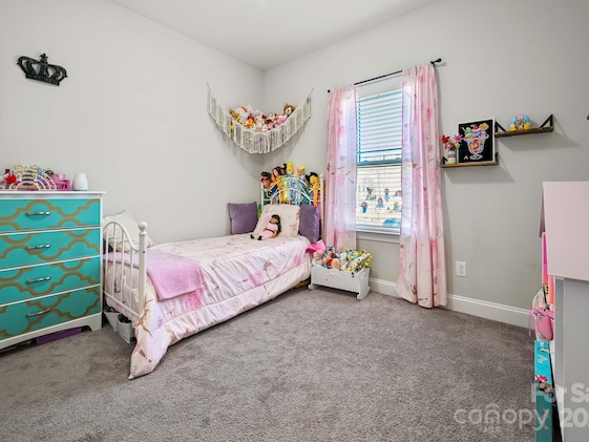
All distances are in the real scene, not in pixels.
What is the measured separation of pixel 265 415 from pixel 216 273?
110cm

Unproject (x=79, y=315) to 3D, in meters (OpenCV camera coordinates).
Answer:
(-1.54, 0.68, 2.08)

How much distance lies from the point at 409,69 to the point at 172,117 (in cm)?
239

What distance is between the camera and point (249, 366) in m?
1.66

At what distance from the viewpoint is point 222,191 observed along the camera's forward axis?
11.5 ft

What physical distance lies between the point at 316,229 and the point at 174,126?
6.14 ft

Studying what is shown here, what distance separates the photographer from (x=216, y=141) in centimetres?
342

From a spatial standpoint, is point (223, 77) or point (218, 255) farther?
point (223, 77)

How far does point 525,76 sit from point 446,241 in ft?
4.57

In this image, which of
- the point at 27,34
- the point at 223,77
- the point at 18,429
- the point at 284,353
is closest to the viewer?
the point at 18,429

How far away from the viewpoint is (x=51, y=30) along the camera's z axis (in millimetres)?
2257

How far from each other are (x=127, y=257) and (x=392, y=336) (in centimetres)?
201

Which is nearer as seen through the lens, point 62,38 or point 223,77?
point 62,38

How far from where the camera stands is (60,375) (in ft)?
5.26

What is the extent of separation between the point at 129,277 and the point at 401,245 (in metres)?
2.25

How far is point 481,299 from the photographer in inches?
90.9

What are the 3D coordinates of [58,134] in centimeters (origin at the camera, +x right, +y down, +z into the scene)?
(-187, -68, 231)

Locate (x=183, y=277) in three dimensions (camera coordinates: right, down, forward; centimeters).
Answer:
(-74, 38, 191)

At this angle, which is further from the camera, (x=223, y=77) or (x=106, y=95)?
(x=223, y=77)

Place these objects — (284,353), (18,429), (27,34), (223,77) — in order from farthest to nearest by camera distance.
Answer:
(223,77), (27,34), (284,353), (18,429)

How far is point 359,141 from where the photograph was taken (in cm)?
307

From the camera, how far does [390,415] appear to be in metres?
1.26

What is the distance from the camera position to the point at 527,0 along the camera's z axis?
2029mm
